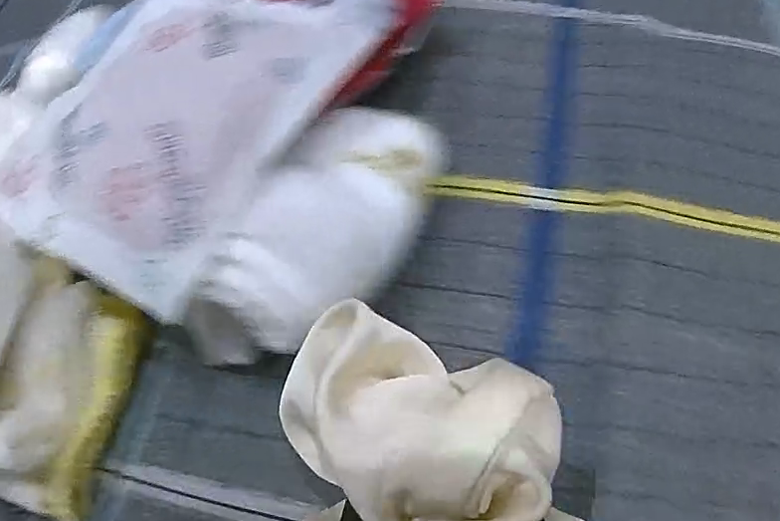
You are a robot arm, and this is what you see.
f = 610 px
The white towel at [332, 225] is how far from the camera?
Somewhere near 5.5 inches.
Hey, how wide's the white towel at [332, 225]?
Close to 1.5 inches.
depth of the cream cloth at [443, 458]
It's roughly 3.6 inches from the lens.
